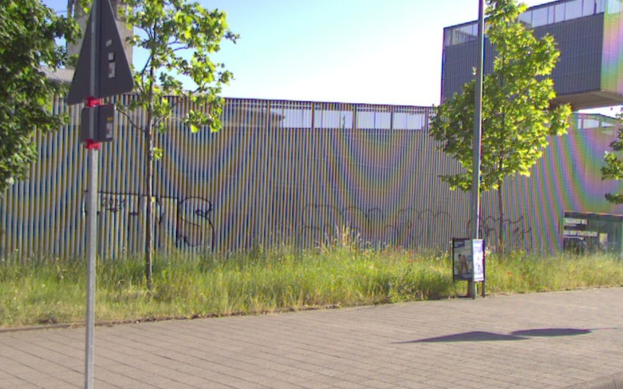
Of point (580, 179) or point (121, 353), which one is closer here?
point (121, 353)

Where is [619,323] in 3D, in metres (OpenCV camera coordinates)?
(5.00, 2.08, 12.75)

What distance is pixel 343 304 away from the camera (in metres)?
13.3

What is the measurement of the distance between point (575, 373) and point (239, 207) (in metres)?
15.7

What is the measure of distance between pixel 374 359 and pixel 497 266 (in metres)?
12.1

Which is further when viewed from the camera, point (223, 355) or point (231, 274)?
point (231, 274)

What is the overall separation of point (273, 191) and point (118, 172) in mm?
5787

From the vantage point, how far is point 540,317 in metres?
12.9

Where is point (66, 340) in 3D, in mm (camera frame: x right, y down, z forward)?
(-2829, 1625, 7923)

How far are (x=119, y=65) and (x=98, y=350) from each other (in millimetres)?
4074

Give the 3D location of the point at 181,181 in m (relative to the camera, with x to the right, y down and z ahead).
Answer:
(-3.87, -0.39, 21.24)

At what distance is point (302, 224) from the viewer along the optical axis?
81.1ft

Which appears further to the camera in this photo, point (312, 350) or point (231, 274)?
point (231, 274)

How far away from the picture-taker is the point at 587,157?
37.6m

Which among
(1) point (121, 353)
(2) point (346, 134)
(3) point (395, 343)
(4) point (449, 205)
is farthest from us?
(4) point (449, 205)

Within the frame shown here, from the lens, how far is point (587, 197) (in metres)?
37.6

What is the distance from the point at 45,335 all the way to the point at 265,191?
51.0ft

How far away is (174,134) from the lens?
2107 cm

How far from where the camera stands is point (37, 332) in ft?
27.7

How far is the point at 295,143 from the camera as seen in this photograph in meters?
24.5

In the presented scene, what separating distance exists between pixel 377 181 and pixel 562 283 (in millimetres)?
8567

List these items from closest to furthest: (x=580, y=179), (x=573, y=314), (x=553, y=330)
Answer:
1. (x=553, y=330)
2. (x=573, y=314)
3. (x=580, y=179)

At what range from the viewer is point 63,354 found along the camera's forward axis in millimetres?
7102
